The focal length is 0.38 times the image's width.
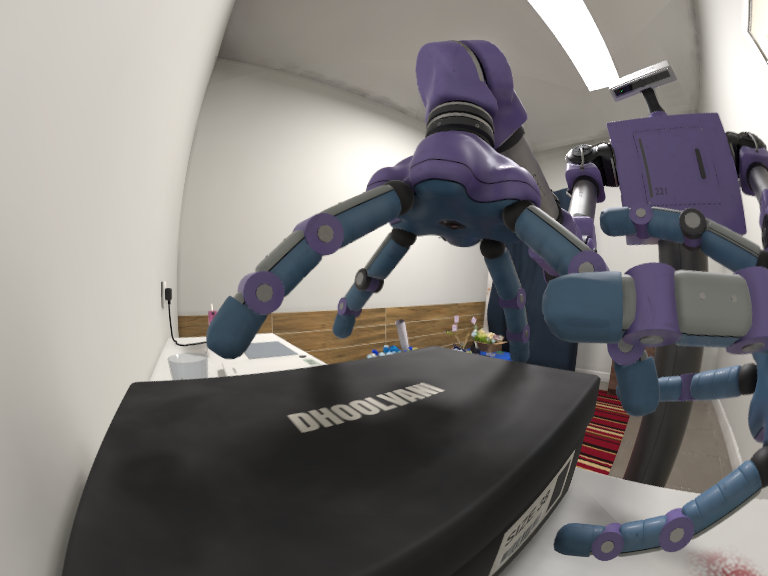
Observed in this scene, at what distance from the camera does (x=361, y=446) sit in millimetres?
120

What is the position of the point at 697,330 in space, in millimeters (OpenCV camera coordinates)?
(84, 11, 44)

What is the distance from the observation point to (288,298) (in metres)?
1.809

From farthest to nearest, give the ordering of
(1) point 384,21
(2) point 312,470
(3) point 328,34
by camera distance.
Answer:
(3) point 328,34, (1) point 384,21, (2) point 312,470

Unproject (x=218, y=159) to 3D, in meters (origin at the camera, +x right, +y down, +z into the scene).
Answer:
(-1.030, -0.800, 1.483)

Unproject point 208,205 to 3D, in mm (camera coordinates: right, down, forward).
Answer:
(-1051, -494, 1473)

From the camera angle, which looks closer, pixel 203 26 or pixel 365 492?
pixel 365 492

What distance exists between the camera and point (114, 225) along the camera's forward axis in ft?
0.820

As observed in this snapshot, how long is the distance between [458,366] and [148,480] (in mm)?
244

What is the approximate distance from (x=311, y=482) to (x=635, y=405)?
5.55 inches

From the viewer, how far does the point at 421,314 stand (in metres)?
2.511

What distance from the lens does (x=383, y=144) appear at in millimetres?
2250

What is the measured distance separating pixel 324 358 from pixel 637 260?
2.994m

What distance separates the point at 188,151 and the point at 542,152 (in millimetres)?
3491

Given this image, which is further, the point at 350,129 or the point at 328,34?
the point at 350,129

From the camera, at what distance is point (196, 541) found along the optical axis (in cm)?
4.9

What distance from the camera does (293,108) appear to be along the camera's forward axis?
175.7cm

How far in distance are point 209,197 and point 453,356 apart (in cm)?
174.2

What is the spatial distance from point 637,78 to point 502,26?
51.83 inches

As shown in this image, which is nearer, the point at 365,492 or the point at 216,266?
the point at 365,492

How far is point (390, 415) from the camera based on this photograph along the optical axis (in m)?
0.155

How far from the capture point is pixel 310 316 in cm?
189.4

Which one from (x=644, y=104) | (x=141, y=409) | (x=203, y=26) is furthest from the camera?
(x=644, y=104)
